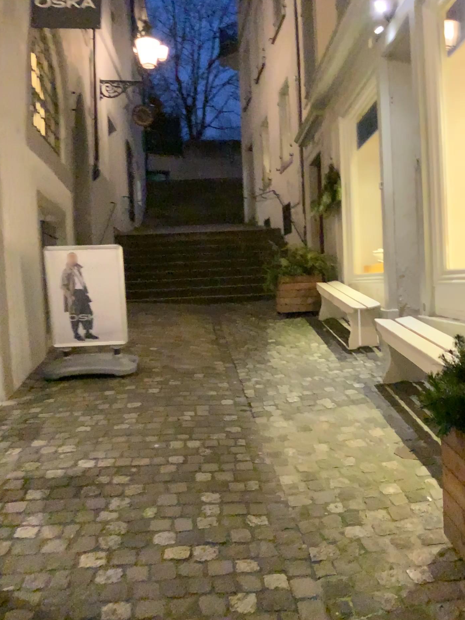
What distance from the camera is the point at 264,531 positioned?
2.23 meters

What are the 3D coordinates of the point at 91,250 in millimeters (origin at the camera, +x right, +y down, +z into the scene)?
(-1210, -517, 4551)

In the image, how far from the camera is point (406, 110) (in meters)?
4.56

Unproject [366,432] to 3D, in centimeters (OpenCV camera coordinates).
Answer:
(78, 71, 311)

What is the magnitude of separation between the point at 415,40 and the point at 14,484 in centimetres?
395

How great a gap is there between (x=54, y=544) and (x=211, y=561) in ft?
2.10

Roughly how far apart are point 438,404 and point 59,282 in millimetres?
3581

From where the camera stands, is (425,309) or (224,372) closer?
(425,309)

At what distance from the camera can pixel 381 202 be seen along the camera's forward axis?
16.3 feet

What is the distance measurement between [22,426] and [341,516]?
2124 mm

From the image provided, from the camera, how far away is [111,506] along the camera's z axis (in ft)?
7.89

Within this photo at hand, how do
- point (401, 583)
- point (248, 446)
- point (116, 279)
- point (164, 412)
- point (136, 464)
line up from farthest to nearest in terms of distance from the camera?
point (116, 279) > point (164, 412) > point (248, 446) > point (136, 464) > point (401, 583)

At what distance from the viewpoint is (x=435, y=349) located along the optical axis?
3.09 metres

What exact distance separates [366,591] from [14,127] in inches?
165

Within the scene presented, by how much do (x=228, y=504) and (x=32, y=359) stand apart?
260 cm

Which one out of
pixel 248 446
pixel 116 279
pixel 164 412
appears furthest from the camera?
pixel 116 279

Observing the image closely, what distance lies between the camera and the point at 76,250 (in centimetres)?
454

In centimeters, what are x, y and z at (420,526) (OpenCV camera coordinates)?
(76, 87, 214)

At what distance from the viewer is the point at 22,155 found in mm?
4565

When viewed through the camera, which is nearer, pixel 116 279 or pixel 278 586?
pixel 278 586

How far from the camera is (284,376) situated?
14.4ft

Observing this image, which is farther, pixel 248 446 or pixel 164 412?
pixel 164 412

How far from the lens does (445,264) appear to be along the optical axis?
3.75 meters
